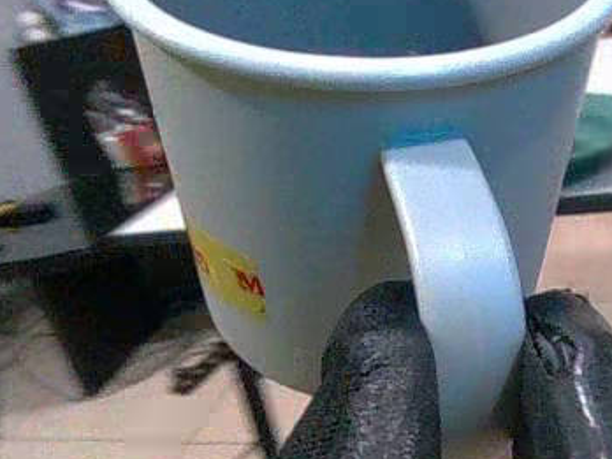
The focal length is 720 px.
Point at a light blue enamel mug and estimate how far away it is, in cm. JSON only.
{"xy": [368, 34], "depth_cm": 15.3}
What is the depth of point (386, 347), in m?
0.075
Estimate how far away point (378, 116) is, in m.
0.086
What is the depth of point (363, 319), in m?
0.081
